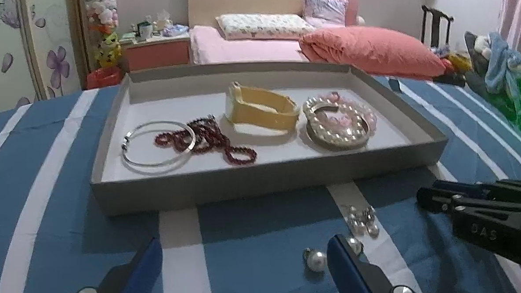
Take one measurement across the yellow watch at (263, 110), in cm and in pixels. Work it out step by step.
Real size: about 7.2 cm
Opposite edges: (226, 100), (297, 119)
Size in the image = sqrt((297 - 226)^2 + (119 - 100)^2) = 73 px
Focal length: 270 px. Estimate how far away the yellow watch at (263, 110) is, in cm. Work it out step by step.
Distance from the camera = focal length * real size / size in the image = 270 * 7.2 / 73 = 26.6 cm
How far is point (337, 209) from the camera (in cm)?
19.6
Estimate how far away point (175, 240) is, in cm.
17.0
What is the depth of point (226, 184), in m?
0.182
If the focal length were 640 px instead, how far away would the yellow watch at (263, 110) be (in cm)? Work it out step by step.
Distance from the camera = focal length * real size / size in the image = 640 * 7.2 / 73 = 63.1 cm
